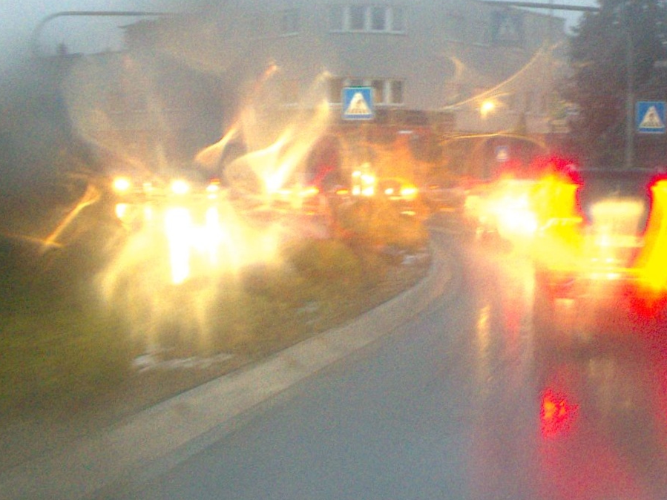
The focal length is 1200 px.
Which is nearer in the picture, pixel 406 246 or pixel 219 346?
pixel 219 346

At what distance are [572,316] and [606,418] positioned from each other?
107cm

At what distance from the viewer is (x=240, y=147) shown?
221 feet

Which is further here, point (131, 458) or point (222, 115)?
point (222, 115)

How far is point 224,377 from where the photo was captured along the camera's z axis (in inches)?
330

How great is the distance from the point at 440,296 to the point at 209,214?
1351 inches

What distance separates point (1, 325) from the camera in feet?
21.8

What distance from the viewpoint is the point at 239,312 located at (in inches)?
373

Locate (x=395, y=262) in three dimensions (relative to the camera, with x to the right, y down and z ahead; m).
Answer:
(0.89, 0.18, 17.47)

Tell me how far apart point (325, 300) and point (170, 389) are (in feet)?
9.96

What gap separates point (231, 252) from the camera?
468 inches

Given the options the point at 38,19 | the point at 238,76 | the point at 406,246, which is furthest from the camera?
the point at 238,76

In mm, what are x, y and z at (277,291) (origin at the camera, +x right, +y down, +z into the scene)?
(-478, 336, 10552)

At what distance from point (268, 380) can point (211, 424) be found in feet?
4.10

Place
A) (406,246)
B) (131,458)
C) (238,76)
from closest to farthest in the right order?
(131,458)
(406,246)
(238,76)

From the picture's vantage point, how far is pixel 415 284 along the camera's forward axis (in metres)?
15.6

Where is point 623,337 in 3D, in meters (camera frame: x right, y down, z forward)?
(2.98, 0.87, 12.20)

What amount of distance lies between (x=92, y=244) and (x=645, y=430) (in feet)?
23.6

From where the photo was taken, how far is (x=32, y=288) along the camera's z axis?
22.0 ft

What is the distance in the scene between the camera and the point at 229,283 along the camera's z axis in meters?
11.7

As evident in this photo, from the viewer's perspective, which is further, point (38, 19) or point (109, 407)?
point (38, 19)

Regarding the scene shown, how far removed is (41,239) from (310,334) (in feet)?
13.7

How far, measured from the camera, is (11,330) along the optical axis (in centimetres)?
665
